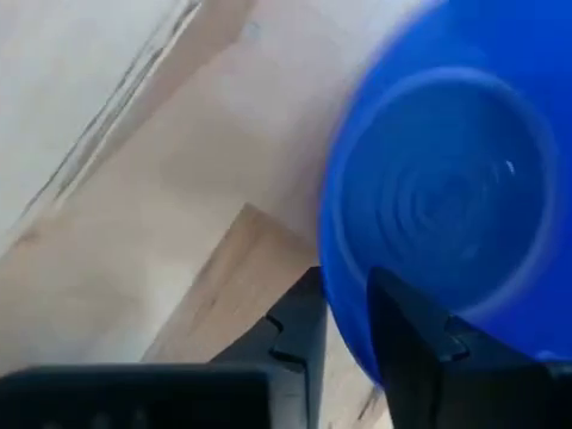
Pixel column 375, row 312 has a depth from the camera of 9.2cm.
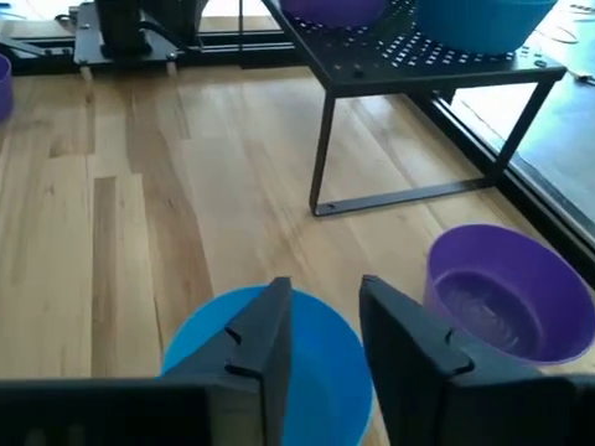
Pixel column 269, row 180 has a depth from the camera of 41.1cm.
